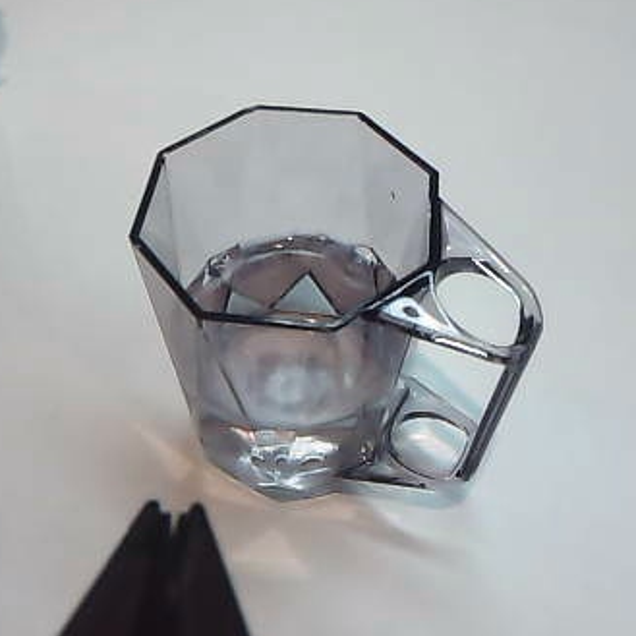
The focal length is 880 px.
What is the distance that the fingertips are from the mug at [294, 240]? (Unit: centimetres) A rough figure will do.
19 centimetres
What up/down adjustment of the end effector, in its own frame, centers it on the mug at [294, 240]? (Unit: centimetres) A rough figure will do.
down 8 centimetres
